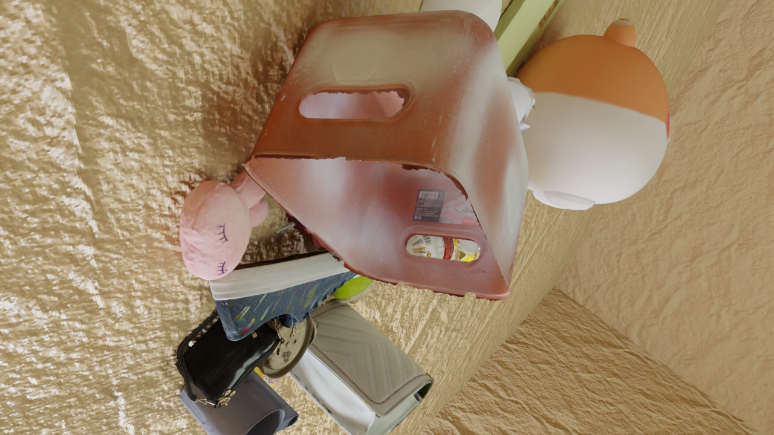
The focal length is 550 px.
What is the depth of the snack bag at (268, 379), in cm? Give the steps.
Opposite edges: (253, 369), (279, 382)
Physical size across the view ≈ 4.4 cm
Size in pixels = sqrt((279 - 253)^2 + (382 - 369)^2) = 29 px
Depth = focal length * physical size / size in pixels = 550 * 4.4 / 29 = 83.4 cm
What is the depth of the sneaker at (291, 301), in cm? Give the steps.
Opposite edges: (216, 311), (355, 274)
Physical size across the view ≈ 16.5 cm
Size in pixels = sqrt((355 - 216)^2 + (311 - 274)^2) = 144 px
Depth = focal length * physical size / size in pixels = 550 * 16.5 / 144 = 63.0 cm
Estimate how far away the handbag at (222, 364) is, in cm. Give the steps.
Opposite edges: (262, 325), (193, 401)
Physical size across the view ≈ 11.5 cm
Size in pixels = sqrt((262 - 193)^2 + (401 - 325)^2) = 103 px
Depth = focal length * physical size / size in pixels = 550 * 11.5 / 103 = 61.4 cm
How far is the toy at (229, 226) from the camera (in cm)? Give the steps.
Opposite edges: (214, 180), (214, 280)
Physical size across the view ≈ 9.2 cm
Size in pixels = 280 - 180 = 100 px
Depth = focal length * physical size / size in pixels = 550 * 9.2 / 100 = 50.6 cm
